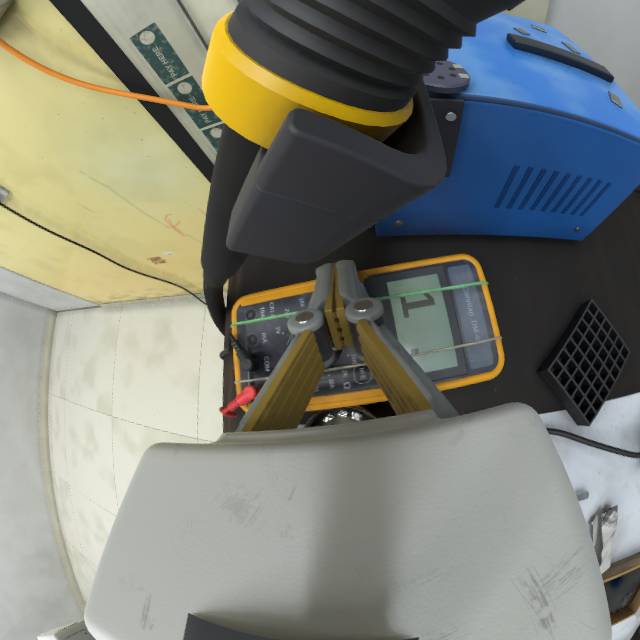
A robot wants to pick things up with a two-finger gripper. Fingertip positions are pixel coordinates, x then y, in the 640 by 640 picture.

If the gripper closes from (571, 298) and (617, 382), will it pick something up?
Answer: Yes

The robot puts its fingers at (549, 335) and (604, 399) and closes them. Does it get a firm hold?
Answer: Yes

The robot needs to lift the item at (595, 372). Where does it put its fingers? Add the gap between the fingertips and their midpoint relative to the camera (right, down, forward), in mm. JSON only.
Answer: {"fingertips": [[554, 324], [612, 392]], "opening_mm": 89, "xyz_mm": [217, 32, 158]}

